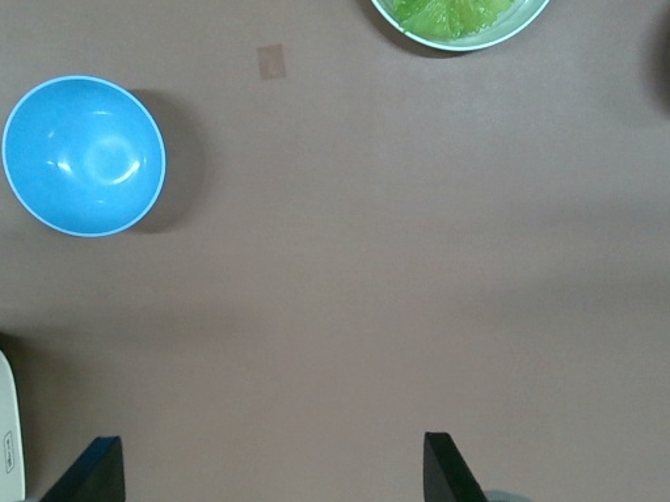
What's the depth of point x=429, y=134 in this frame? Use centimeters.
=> 50.6
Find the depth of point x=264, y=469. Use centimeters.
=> 56.0
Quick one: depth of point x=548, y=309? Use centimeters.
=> 56.0
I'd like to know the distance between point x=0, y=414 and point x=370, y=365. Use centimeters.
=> 36.8
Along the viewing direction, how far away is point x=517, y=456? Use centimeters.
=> 59.3
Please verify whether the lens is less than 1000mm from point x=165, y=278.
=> yes
